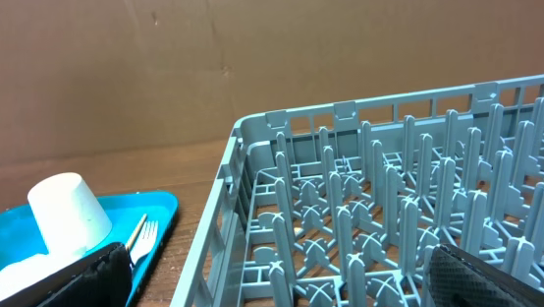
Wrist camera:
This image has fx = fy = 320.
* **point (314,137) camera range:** 0.455 m
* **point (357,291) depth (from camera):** 0.219 m
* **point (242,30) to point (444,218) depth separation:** 0.235 m
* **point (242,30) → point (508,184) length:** 0.447 m
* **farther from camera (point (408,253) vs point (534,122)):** point (534,122)
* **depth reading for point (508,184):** 0.308 m
